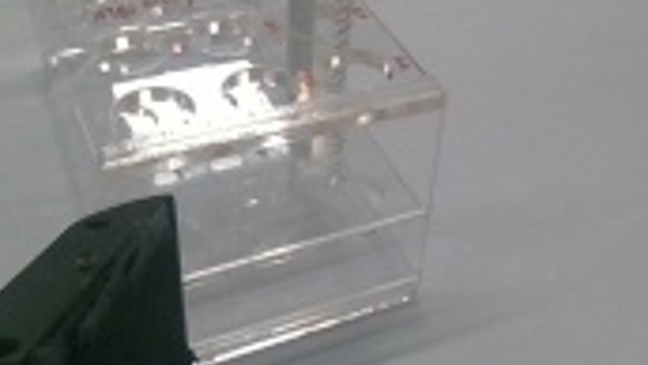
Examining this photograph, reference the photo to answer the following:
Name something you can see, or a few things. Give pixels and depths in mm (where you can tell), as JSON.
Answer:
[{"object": "clear plastic rack", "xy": [220, 137]}, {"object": "white tabletop", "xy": [578, 272], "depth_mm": 243}]

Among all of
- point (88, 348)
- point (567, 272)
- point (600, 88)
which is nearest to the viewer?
point (88, 348)

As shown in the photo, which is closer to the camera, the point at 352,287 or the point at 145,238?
the point at 145,238

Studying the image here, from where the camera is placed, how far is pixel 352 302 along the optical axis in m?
0.227

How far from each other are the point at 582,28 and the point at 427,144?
4.38 inches

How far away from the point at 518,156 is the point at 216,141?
5.65 inches

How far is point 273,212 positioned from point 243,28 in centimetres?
4.6

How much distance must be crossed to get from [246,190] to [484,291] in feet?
0.262

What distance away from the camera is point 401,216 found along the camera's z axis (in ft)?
0.697

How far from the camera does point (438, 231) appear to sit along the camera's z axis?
0.838ft

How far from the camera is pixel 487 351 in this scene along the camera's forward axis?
220mm

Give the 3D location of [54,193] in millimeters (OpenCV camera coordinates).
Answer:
(-84, 4, 267)

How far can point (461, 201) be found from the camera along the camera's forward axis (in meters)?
0.267

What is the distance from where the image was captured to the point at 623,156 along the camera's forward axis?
287mm

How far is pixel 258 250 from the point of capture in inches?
7.99

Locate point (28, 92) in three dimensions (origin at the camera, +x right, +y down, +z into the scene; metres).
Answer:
(-0.105, -0.032, 0.306)

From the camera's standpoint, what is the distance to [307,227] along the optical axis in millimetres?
207

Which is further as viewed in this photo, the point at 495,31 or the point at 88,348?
the point at 495,31
